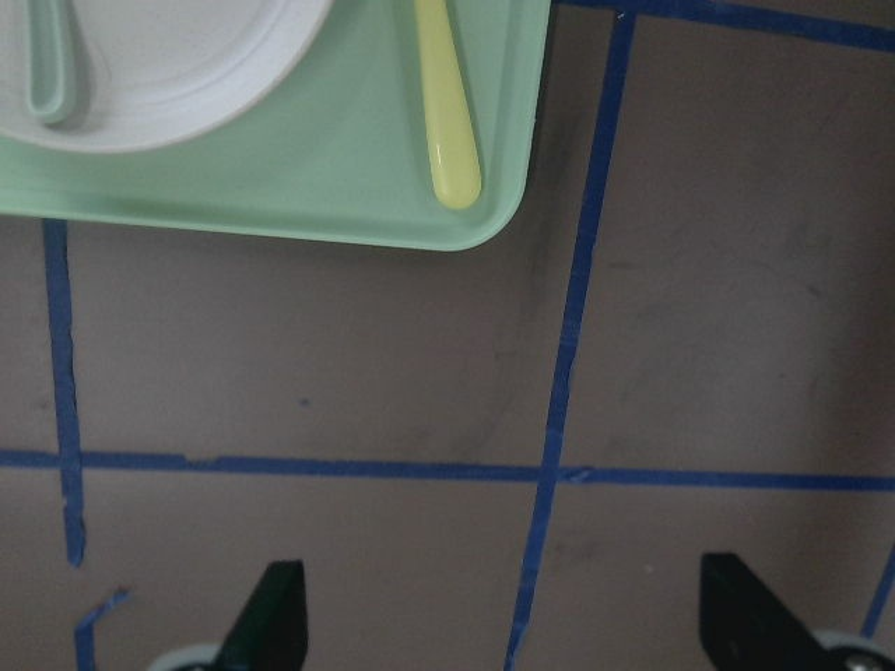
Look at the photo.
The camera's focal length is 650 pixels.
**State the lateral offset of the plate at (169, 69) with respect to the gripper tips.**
Approximately 128 mm to the left.

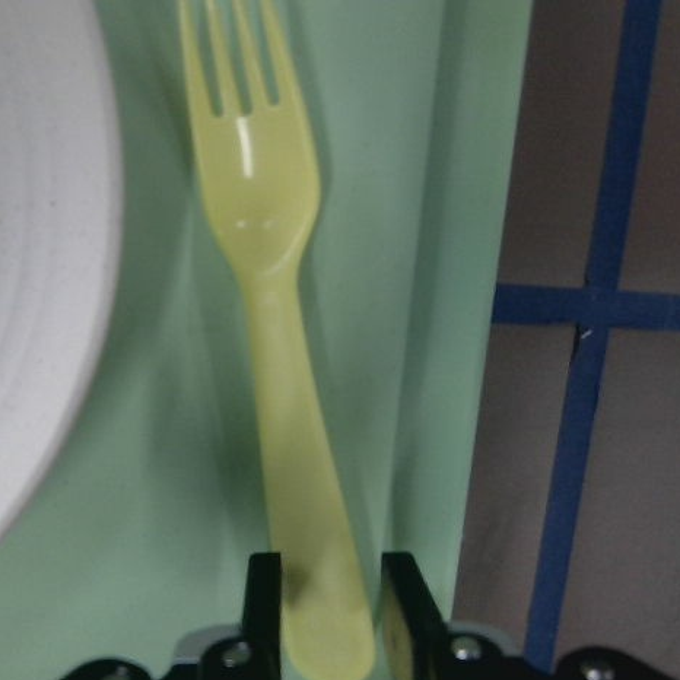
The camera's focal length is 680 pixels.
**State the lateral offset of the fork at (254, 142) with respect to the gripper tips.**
Approximately 18 mm to the left.

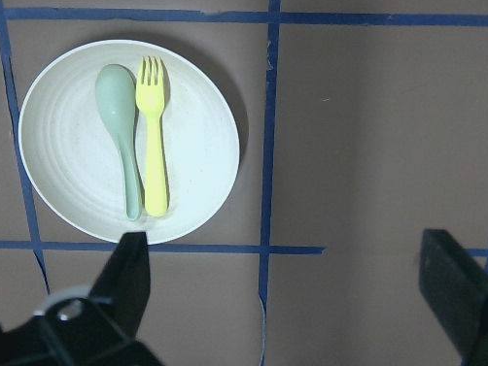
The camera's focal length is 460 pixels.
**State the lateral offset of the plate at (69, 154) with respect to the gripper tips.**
Approximately 193 mm to the left.

